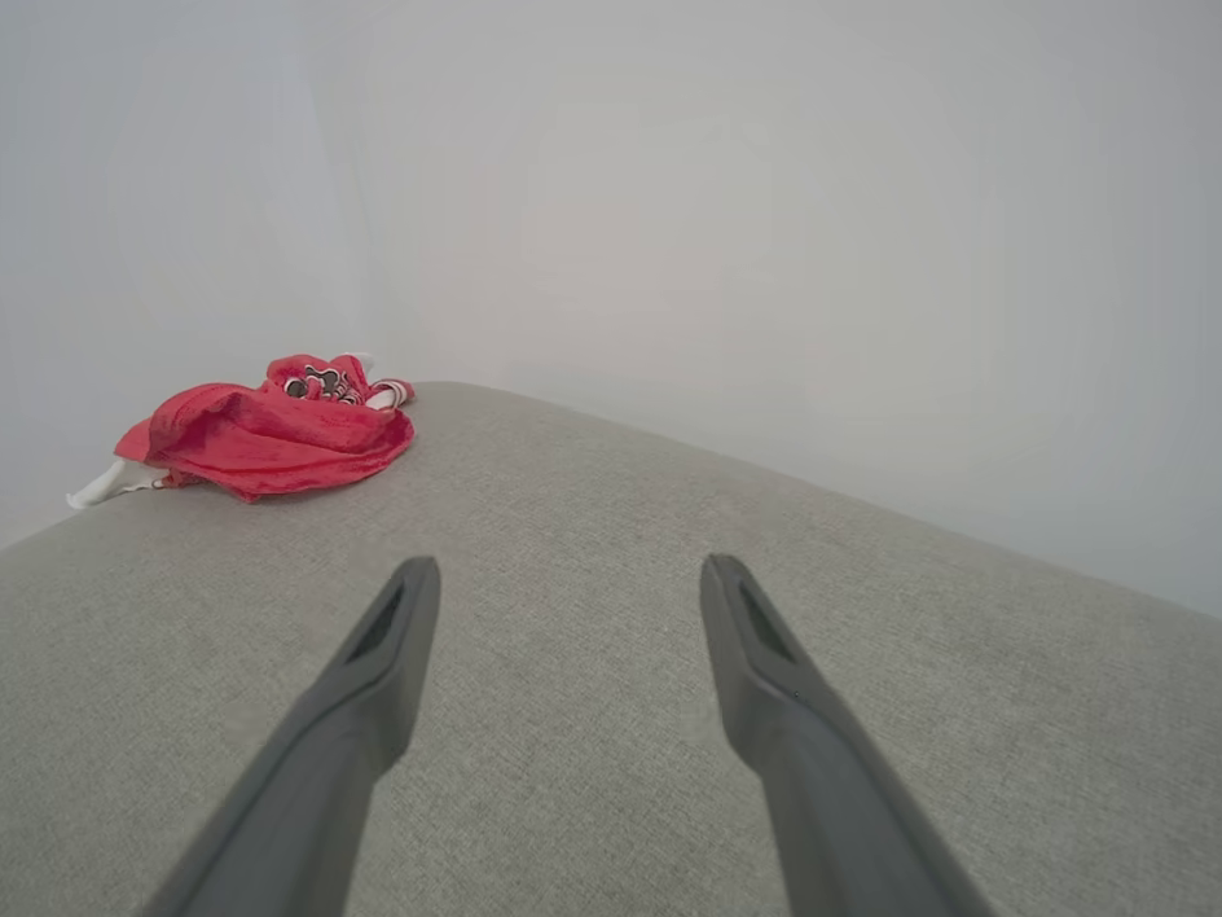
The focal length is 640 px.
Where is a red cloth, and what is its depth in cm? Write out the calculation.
Position in the image: (289, 437)
Endpoints: (121, 457), (376, 409)
Size in the image = √((376 − 121)² + (457 − 409)²) = 259 px
Real size ≈ 18.1 cm
Depth = focal length × real size ÷ size in the image = 640 × 18.1 ÷ 259 = 44.7 cm
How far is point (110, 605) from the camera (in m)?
0.361
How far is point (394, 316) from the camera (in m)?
0.944
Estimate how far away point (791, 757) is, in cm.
7.5
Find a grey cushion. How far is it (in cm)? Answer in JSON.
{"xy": [1134, 754], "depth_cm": 23.3}
